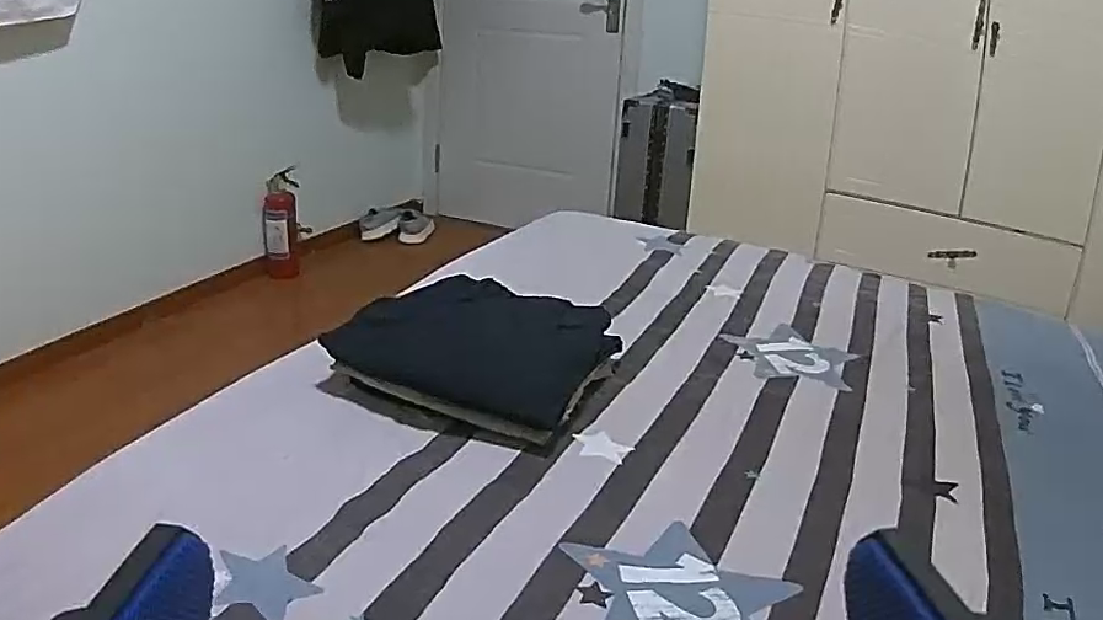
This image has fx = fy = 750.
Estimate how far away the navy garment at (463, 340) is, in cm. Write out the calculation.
Actual span: about 31.3 cm
Endpoints: (358, 312), (594, 375)
Span in pixels = sqrt((594 - 358)^2 + (375 - 312)^2) = 244 px
Distance from the camera = focal length * actual span / span in pixels = 750 * 31.3 / 244 = 96.2 cm
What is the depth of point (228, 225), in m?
2.369
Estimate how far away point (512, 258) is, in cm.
141.2
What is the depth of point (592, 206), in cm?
291.5
